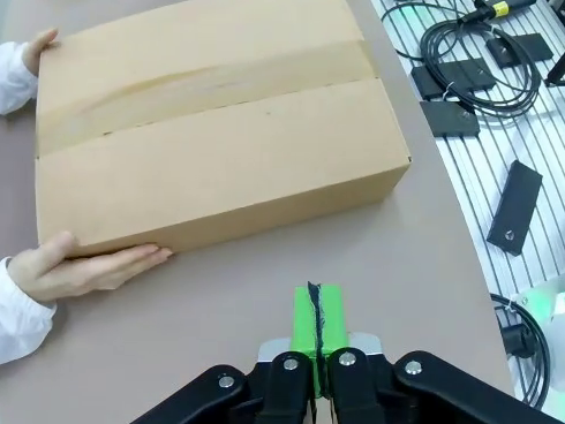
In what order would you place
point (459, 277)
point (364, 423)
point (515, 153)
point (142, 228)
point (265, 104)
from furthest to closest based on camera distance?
point (515, 153) → point (459, 277) → point (265, 104) → point (142, 228) → point (364, 423)

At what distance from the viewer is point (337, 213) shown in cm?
45.4

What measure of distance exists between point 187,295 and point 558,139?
2.226ft

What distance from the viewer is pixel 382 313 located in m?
0.421

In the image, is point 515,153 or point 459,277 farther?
point 515,153

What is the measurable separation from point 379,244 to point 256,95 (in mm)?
204

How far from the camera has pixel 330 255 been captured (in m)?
0.440

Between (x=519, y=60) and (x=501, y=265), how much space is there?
404mm

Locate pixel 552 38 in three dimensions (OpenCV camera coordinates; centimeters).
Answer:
(58.2, -36.7, 70.8)

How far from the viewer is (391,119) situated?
374 mm

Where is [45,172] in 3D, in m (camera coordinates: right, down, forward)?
(-0.234, -0.037, 0.365)

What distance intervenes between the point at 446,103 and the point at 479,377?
1.462ft

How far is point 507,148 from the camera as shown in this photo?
0.638 metres

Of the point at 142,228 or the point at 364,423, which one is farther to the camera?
the point at 142,228

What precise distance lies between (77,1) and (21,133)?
0.247m

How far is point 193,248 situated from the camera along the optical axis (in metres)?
0.432

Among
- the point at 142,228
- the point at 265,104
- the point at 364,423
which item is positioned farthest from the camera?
the point at 265,104

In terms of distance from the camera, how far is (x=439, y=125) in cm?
63.6

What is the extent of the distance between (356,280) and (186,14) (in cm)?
34.4

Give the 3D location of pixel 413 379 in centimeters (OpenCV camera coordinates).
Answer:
(3.3, 4.2, 9.5)

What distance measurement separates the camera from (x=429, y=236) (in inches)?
17.47

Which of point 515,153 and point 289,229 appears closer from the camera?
point 289,229

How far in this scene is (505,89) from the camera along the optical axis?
66.7 centimetres
